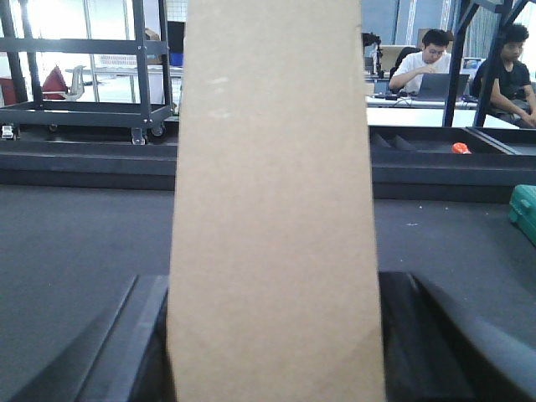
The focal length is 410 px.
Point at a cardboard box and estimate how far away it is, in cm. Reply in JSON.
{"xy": [272, 167], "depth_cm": 9.4}
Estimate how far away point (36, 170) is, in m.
1.028
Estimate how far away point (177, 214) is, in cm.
9.4
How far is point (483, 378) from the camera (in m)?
0.068
